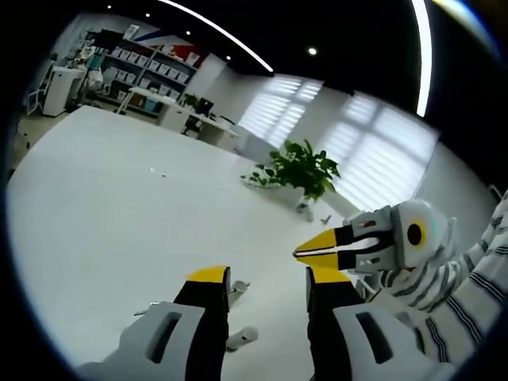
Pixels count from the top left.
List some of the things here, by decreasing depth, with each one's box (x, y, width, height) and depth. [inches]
white window blind: [239, 75, 83, 73], 137.9 in
white storage box: [158, 84, 12, 12], 133.7 in
black monitor: [194, 98, 20, 17], 124.1 in
white storage box: [157, 64, 13, 11], 117.3 in
white desk: [117, 87, 122, 65], 87.6 in
white window blind: [323, 95, 115, 115], 79.7 in
green potted plant: [241, 140, 100, 65], 34.3 in
white cylinder: [228, 280, 21, 28], 7.7 in

